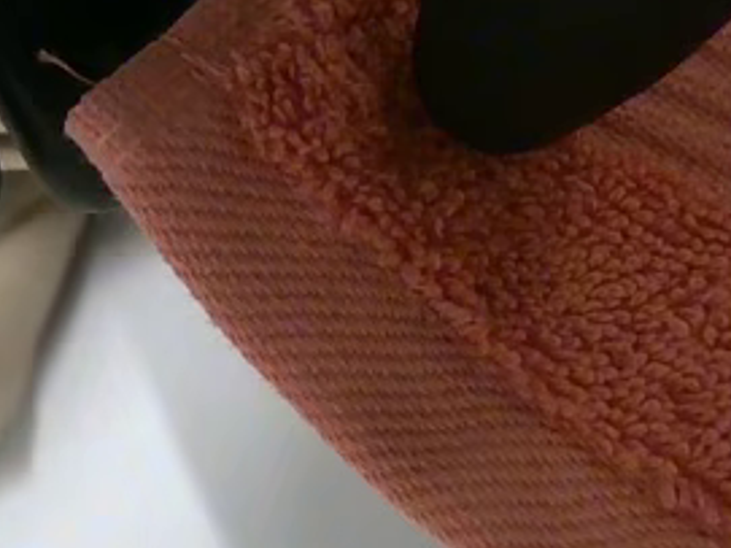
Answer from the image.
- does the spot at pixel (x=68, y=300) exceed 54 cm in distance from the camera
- No
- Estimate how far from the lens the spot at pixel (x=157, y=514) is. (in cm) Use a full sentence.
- Seen from the camera, the spot at pixel (x=157, y=514) lies at a depth of 24.9 cm.
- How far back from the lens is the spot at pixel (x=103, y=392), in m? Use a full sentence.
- The spot at pixel (x=103, y=392) appears at a camera distance of 0.292 m.
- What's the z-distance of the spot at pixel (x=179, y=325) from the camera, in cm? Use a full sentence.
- The spot at pixel (x=179, y=325) is at a depth of 29.0 cm.
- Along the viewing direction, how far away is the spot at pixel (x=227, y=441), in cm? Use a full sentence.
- The camera sees the spot at pixel (x=227, y=441) at a depth of 25.0 cm.
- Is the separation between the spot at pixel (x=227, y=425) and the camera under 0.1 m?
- No
